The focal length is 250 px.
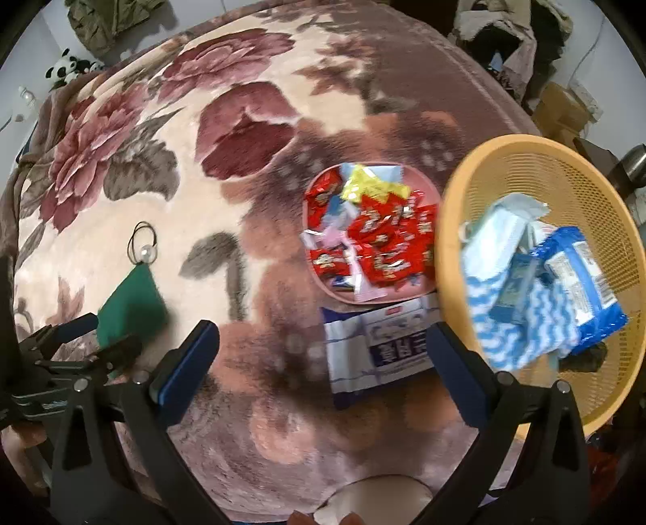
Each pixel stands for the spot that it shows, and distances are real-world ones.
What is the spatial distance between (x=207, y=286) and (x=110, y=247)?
20.7 centimetres

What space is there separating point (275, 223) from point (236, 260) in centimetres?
5.4

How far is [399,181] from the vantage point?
24.1cm

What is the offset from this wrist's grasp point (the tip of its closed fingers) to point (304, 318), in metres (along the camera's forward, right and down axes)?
(0.091, -0.015, 0.017)

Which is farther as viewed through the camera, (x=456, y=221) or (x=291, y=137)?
(x=291, y=137)

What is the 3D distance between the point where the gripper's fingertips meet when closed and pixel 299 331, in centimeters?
9.4

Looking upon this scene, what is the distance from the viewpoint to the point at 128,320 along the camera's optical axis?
9.35 inches

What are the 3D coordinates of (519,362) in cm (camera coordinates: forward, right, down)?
(12.6, 14.7, 7.6)

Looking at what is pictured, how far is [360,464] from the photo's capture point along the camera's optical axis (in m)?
0.180

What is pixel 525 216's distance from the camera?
19.3 centimetres

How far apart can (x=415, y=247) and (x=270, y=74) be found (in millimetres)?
415

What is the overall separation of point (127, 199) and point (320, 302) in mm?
357

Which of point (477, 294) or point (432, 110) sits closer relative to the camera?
point (477, 294)

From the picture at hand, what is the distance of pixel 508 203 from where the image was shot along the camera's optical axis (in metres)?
0.190

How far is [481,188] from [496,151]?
3.8 centimetres

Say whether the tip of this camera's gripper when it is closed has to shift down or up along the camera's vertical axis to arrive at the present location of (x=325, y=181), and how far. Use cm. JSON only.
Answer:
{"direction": "up", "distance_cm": 10.9}

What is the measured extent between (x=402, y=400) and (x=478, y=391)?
6.39 inches

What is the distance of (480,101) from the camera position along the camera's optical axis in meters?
0.288

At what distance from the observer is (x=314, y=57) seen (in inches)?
14.89

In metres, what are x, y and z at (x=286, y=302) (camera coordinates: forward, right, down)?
(0.225, -0.030, 0.040)

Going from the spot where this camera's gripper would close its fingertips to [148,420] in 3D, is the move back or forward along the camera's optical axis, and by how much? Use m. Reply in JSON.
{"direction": "back", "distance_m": 0.083}

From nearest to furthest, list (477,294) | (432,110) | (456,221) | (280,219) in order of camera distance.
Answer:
(456,221) < (477,294) < (280,219) < (432,110)

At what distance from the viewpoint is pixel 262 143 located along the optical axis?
0.300 m

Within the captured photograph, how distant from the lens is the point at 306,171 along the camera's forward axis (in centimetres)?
26.4

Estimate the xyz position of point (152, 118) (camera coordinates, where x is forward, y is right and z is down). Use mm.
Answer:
(378, -355, -296)

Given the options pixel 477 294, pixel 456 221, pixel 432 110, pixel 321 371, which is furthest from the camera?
pixel 432 110

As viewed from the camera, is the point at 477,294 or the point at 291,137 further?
the point at 291,137
